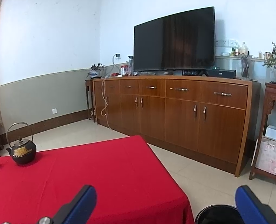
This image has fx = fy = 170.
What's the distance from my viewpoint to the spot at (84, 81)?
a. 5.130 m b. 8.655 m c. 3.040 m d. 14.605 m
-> c.
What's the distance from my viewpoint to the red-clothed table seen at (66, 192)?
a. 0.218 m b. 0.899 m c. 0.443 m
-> c.
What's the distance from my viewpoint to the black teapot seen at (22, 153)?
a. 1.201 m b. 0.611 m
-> b.
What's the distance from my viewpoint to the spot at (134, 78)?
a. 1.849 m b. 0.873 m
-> a.
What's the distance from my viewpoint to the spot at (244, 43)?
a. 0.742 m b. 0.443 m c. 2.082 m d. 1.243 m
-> d.
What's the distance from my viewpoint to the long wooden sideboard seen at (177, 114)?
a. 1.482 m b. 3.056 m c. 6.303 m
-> a.
